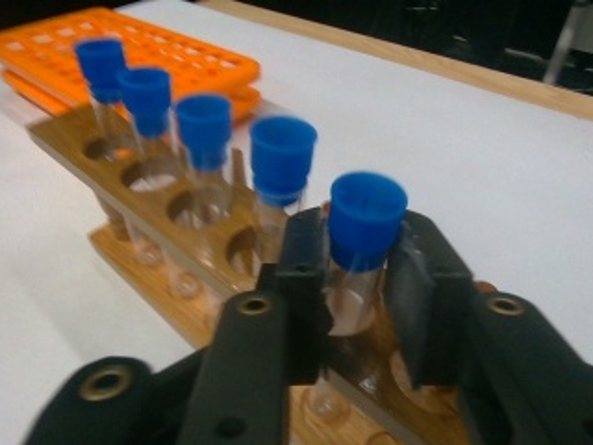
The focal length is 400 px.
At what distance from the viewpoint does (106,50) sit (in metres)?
0.142

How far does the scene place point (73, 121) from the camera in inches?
7.34

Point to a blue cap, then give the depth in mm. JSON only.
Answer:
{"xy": [367, 221], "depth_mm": 78}

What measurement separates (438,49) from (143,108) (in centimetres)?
213.5

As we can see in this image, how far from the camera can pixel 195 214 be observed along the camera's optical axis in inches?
5.37

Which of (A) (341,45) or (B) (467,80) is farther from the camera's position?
(A) (341,45)

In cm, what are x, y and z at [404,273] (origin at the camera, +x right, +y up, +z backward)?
(2.2, -1.0, -8.1)

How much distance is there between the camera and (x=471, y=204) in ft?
0.861

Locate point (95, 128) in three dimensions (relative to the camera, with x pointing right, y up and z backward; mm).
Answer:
(-88, 41, -182)

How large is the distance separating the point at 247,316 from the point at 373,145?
0.270 meters

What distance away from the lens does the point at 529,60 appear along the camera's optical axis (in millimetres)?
1901

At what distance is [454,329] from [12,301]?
0.776 feet

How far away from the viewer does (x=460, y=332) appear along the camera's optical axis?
72 millimetres

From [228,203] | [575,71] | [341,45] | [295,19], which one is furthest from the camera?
[575,71]

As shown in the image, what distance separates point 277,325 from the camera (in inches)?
2.56

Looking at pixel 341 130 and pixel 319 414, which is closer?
pixel 319 414

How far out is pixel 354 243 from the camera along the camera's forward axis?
8.2cm

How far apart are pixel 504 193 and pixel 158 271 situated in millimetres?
226
